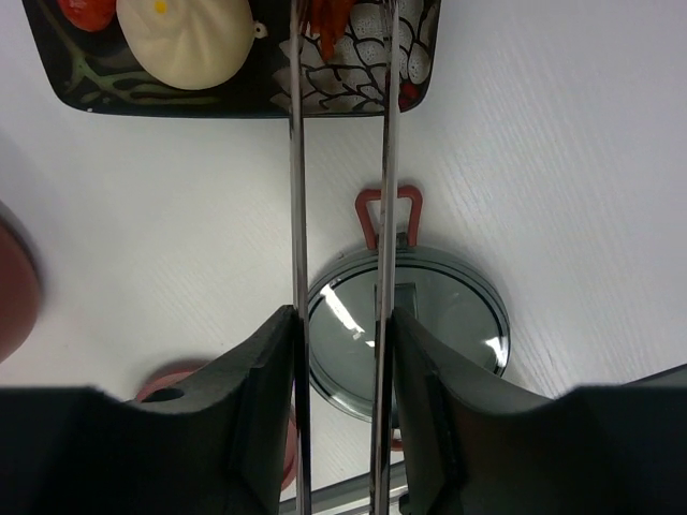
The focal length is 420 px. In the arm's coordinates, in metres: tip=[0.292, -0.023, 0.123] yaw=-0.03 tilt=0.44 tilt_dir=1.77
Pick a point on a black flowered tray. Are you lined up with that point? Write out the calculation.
Black flowered tray: at (97, 75)
Where the gripper would land: (365, 216)
Offset right in the image ~ -0.134 m
Offset up in the image ~ 0.079 m
Image right, in the arm's axes = (cos(yaw), sin(yaw)) = (cos(-0.03), sin(-0.03)) = (1.000, -0.030)
Image up, in the arm's axes = (-sin(yaw), cos(yaw)) = (0.030, 1.000)
Move = offset right * image right + offset up * image up = -0.134 * (1.000, -0.030) + 0.079 * (0.030, 1.000) = (-0.132, 0.083) m
Goal = tip + move = (0.292, -0.023) + (-0.132, 0.083) = (0.160, 0.060) m
Distance to move = sqrt((-0.132)**2 + 0.083**2) = 0.156 m
Lined up (within 0.02 m)? 0.156 >= 0.02, so no
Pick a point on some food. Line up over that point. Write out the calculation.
Food: at (191, 43)
Where the gripper would land: (365, 216)
Offset right in the image ~ -0.072 m
Offset up in the image ~ 0.091 m
Image right, in the arm's axes = (cos(yaw), sin(yaw)) = (cos(-0.03), sin(-0.03)) = (1.000, -0.030)
Image up, in the arm's axes = (-sin(yaw), cos(yaw)) = (0.030, 1.000)
Move = offset right * image right + offset up * image up = -0.072 * (1.000, -0.030) + 0.091 * (0.030, 1.000) = (-0.069, 0.093) m
Goal = tip + move = (0.292, -0.023) + (-0.069, 0.093) = (0.223, 0.070) m
Distance to move = sqrt((-0.069)**2 + 0.093**2) = 0.116 m
Lined up already (within 0.02 m)? 0.116 >= 0.02, so no
